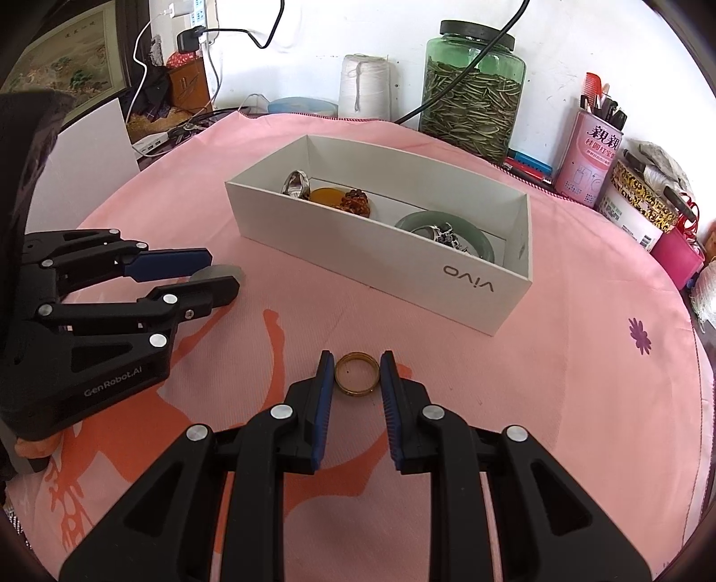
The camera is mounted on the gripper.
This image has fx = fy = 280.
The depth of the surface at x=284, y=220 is 15.4 centimeters.
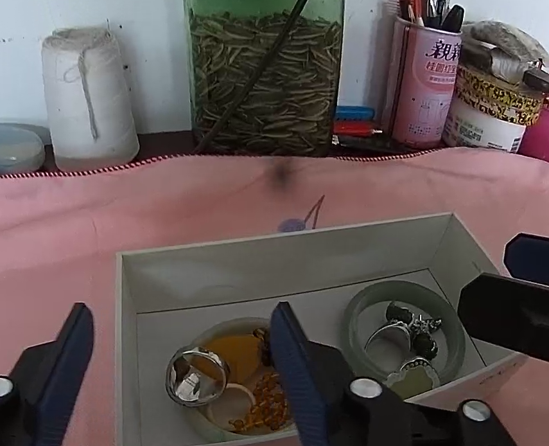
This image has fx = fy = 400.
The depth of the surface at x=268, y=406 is 15.5 centimeters.
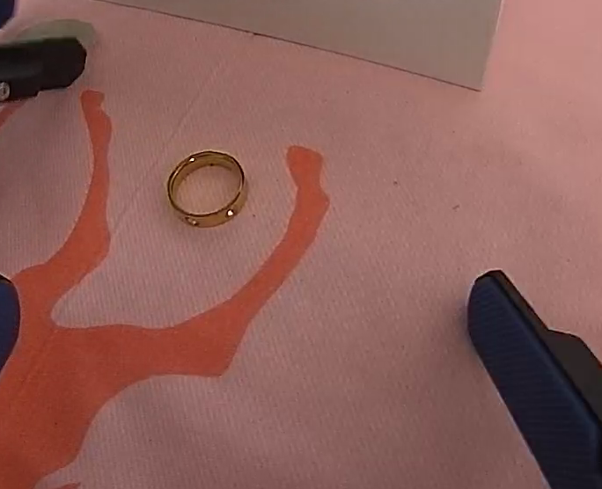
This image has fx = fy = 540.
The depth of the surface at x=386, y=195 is 13.9 centimeters.
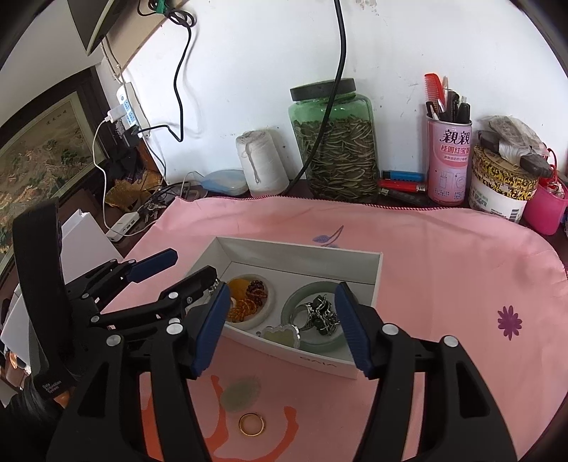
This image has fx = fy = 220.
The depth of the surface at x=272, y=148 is 34.6 centimeters.
